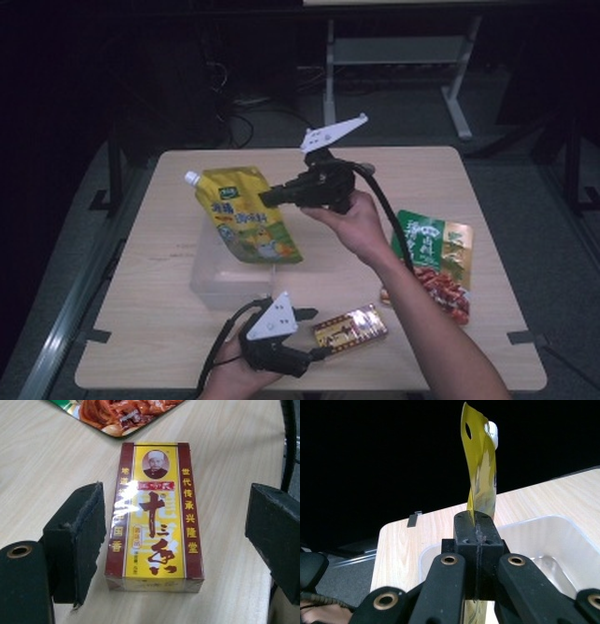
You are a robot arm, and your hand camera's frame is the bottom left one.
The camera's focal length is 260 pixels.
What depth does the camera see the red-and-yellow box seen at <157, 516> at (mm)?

175

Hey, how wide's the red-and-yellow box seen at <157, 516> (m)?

0.057

